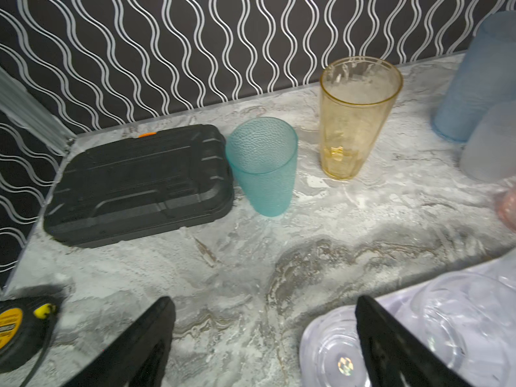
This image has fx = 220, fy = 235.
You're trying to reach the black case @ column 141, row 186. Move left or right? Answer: Left.
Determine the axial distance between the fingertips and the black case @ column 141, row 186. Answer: 19.5cm.
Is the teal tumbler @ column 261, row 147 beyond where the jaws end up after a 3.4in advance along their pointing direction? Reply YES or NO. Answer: YES.
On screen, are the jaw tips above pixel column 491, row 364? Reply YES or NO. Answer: YES.
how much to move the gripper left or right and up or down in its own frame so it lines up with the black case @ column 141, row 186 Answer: Left 16.4cm, then down 4.5cm.
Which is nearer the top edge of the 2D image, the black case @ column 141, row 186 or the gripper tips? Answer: The black case @ column 141, row 186.
